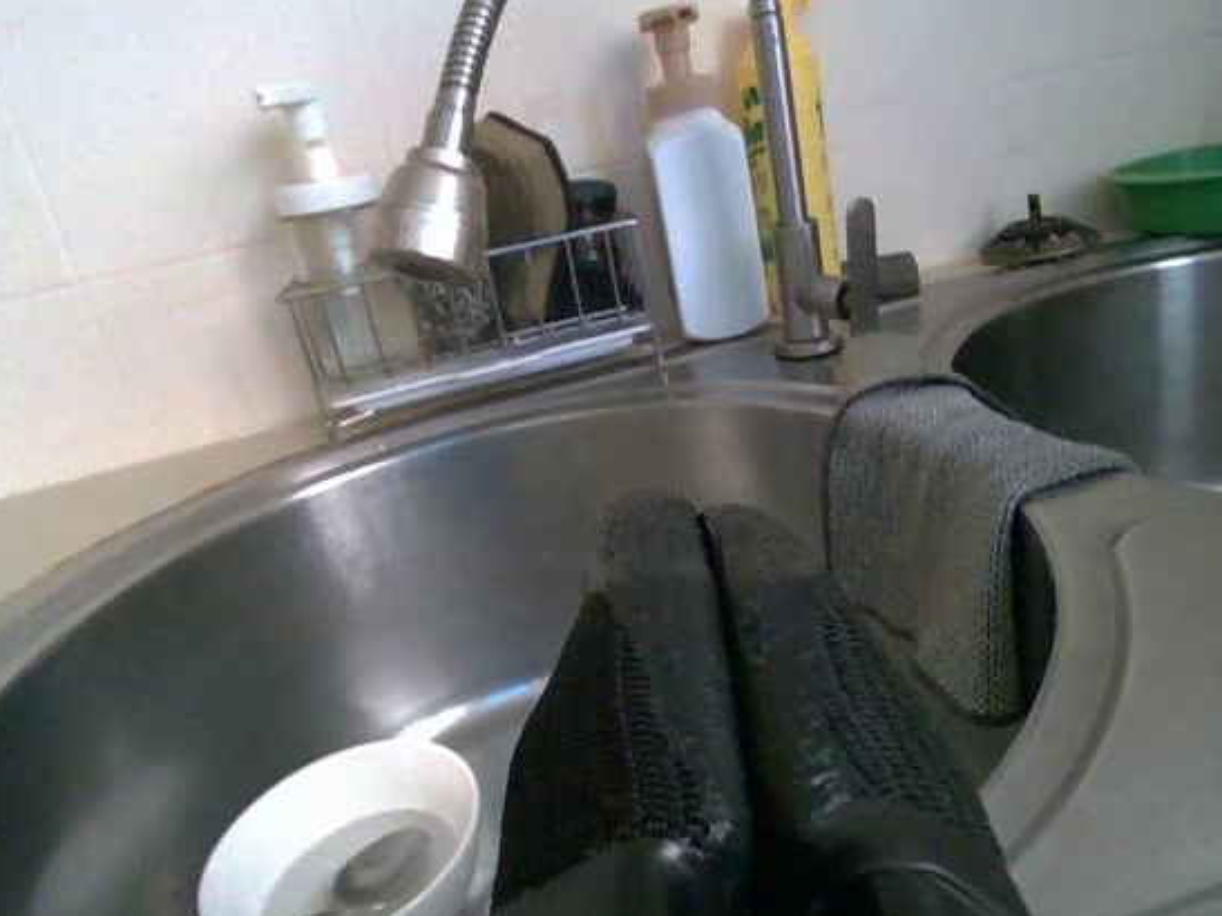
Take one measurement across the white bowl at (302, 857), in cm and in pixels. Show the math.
Actual span ≈ 10.7 cm
Edge pixels: (208, 857), (476, 857)
Apparent span = 476 − 208 = 268 px
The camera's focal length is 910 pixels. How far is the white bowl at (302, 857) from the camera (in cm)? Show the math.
Depth = focal length × actual span ÷ apparent span = 910 × 10.7 ÷ 268 = 36.3 cm
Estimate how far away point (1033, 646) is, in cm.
28.4
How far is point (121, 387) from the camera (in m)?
0.511
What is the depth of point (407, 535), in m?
0.462
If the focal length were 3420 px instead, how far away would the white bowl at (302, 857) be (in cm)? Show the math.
Depth = focal length × actual span ÷ apparent span = 3420 × 10.7 ÷ 268 = 136.5 cm
